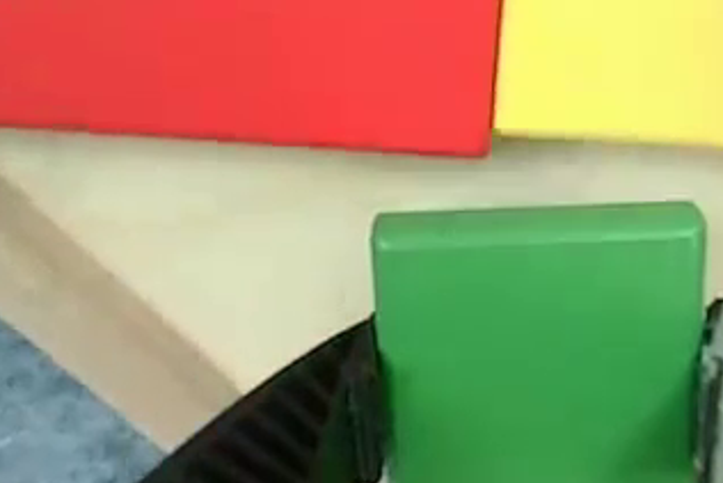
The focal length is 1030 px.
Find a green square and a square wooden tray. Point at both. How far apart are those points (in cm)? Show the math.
Green square: at (538, 328), depth ≈ 11.9 cm
Square wooden tray: at (147, 259), depth ≈ 13.5 cm
Offset across the image ≈ 5.0 cm
Depth offset = 13.5 - 11.9 = 1.6 cm
Distance = √(offset across the image² + depth offset²) = √(5.0² + 1.6²) = 5.2 cm
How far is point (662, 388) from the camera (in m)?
0.121
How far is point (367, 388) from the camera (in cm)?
11.7
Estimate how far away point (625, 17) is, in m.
0.110
